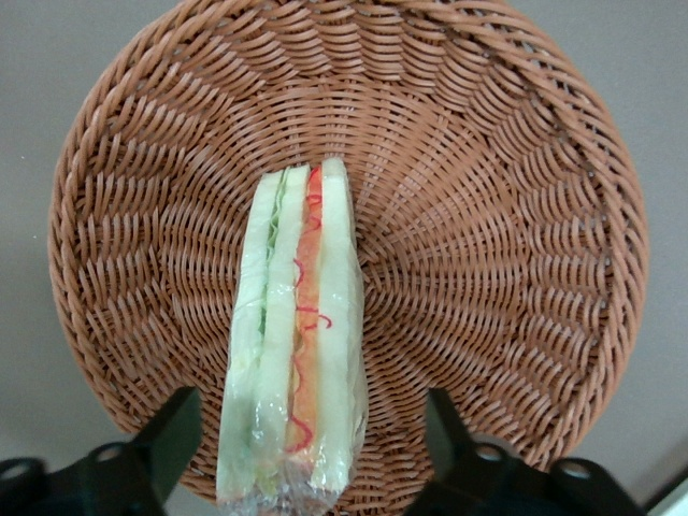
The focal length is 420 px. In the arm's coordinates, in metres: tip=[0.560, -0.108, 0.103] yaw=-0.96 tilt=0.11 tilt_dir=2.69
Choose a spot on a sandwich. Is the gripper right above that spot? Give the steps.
Sandwich: pixel (291, 344)
Going straight down, the gripper lands at: (316, 397)
Offset right in the picture ~ -0.011 m
Offset up in the picture ~ 0.020 m
Picture right, in the arm's axes = (cos(yaw), sin(yaw)) = (cos(-0.96), sin(-0.96)) = (0.574, -0.819)
Picture up, in the arm's axes = (-sin(yaw), cos(yaw)) = (0.819, 0.574)
Move = offset right * picture right + offset up * picture up = -0.011 * (0.574, -0.819) + 0.020 * (0.819, 0.574) = (0.010, 0.020) m
Target = tip + move = (0.560, -0.108) + (0.010, 0.020) = (0.570, -0.088) m
Distance to move = sqrt(0.010**2 + 0.020**2) = 0.022 m
Lined up (within 0.02 m)? 0.022 >= 0.02, so no
